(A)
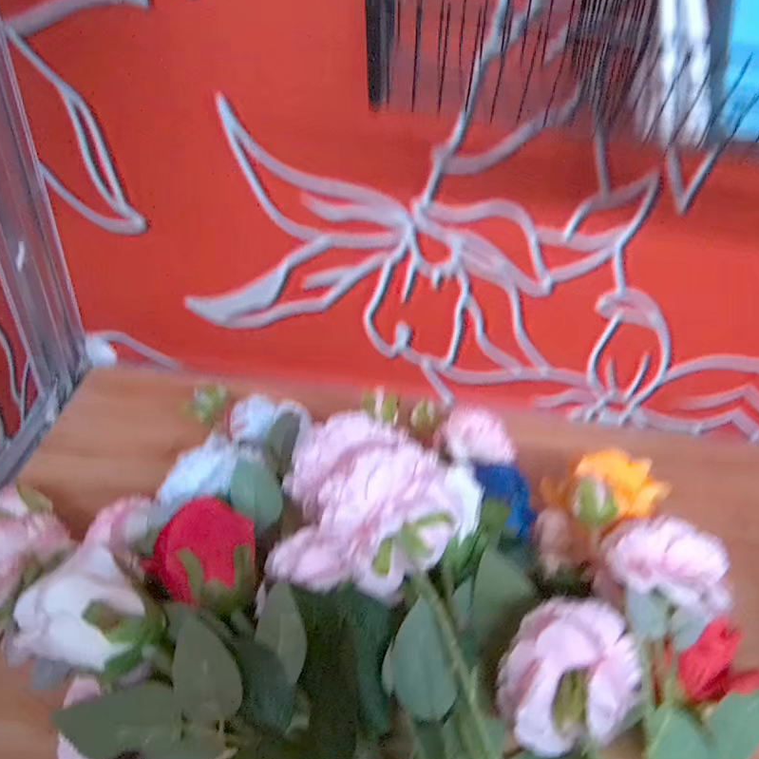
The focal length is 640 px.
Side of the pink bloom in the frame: right.
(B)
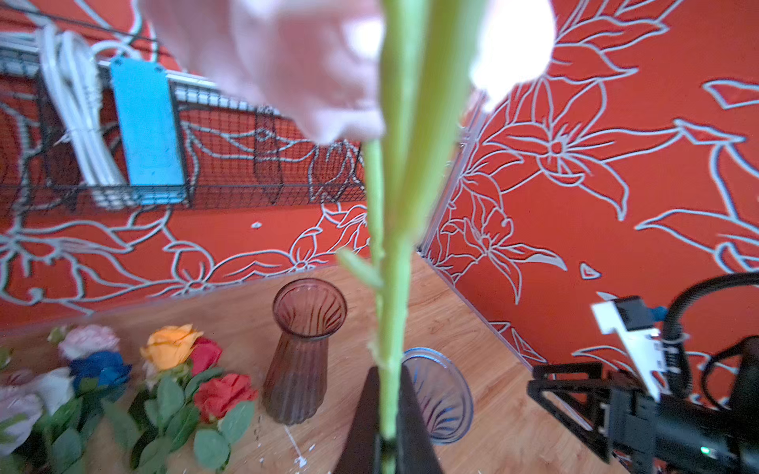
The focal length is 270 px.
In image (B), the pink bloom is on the left.
